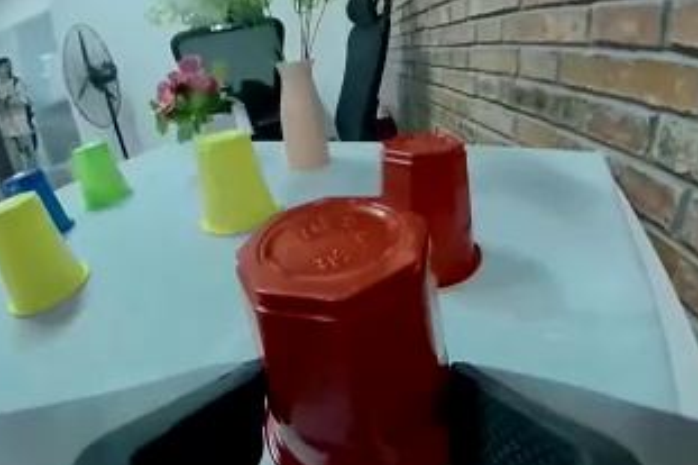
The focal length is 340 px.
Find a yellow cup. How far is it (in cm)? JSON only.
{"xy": [236, 196], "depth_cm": 27.5}
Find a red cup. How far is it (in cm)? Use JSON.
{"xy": [337, 272], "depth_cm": 7.1}
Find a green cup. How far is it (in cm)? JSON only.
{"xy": [97, 174], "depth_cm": 36.8}
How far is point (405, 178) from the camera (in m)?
0.176
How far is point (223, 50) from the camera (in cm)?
139.7
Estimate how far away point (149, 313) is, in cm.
18.9
